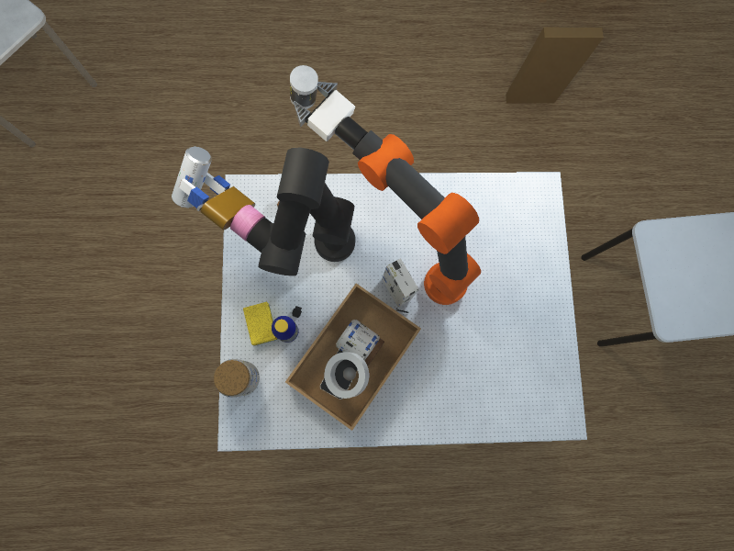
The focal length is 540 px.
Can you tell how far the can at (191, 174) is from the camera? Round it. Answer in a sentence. Measured from the camera, the can at (191, 174) is 1.1 meters away.
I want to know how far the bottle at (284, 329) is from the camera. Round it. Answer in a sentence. The bottle at (284, 329) has a depth from the camera of 1.3 meters.
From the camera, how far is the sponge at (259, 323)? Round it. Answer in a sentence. Looking through the camera, the sponge at (259, 323) is about 1.4 meters away.
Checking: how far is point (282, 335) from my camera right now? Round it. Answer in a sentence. Point (282, 335) appears at a camera distance of 1.3 meters.
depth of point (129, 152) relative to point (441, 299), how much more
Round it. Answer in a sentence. Point (129, 152) sits deeper in the scene than point (441, 299), by 1.0 meters.
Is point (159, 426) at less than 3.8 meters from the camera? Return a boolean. true
